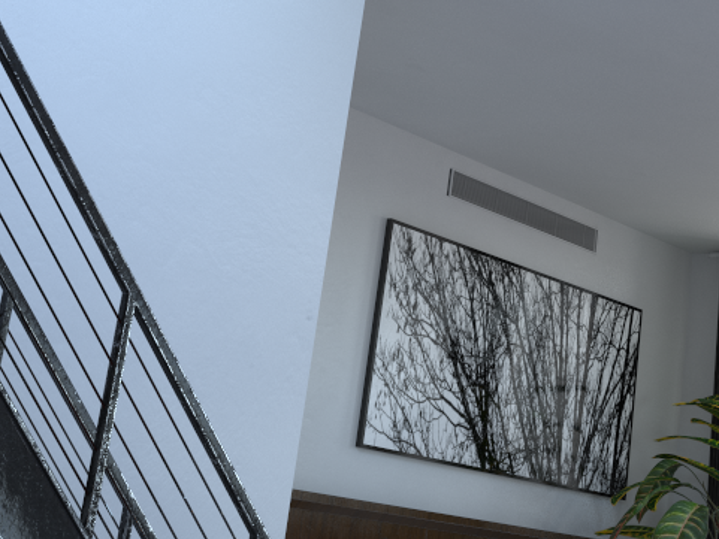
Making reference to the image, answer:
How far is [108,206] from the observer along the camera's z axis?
423 centimetres

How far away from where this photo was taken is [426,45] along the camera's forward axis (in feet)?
20.2

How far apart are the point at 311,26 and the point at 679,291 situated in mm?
5578

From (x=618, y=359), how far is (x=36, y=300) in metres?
5.81

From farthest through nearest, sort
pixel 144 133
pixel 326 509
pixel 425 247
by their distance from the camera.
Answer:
pixel 425 247 > pixel 326 509 > pixel 144 133

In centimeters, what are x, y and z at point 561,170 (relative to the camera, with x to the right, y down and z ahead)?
(121, -60, 811)

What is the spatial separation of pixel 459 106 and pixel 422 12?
1.37m

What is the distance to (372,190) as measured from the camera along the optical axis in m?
7.50

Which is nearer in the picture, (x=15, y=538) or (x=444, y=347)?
(x=15, y=538)

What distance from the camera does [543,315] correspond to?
8.57 meters

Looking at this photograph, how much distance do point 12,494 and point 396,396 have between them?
466 centimetres

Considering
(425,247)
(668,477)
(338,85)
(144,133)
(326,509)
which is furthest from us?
(668,477)

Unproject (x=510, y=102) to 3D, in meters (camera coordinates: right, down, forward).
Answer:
(0.78, -0.86, 6.88)

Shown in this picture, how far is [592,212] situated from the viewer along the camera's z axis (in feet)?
29.7

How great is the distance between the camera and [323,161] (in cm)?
494

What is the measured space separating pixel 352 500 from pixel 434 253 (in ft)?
4.99

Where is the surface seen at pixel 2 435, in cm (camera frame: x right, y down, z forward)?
(-81, 38, 300)

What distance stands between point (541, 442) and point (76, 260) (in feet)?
16.2

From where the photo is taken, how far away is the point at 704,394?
9641 millimetres

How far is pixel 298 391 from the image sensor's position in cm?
484

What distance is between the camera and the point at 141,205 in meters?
4.33

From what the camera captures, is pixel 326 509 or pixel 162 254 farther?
pixel 326 509

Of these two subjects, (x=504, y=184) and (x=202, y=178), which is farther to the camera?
(x=504, y=184)
